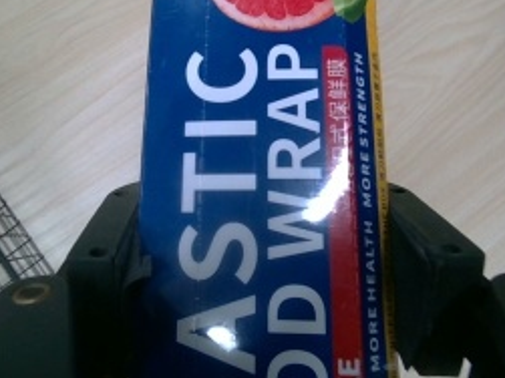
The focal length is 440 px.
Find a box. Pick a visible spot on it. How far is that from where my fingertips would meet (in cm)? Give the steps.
Where the fingertips would meet: pixel (250, 214), depth ≈ 11.4 cm
Box: pixel (260, 196), depth ≈ 8.2 cm
Ahead = object depth - fingertip depth = 8.2 - 11.4 = -3.2 cm
Right of the fingertips ≈ -0.1 cm
Down from the fingertips ≈ -0.5 cm
Straight-line distance = sqrt(ahead^2 + right^2 + down^2) = sqrt((-3.2)^2 + (-0.1)^2 + (-0.5)^2) = 3.2 cm
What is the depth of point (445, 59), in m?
0.344
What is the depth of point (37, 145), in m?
0.308
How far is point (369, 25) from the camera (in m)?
0.090
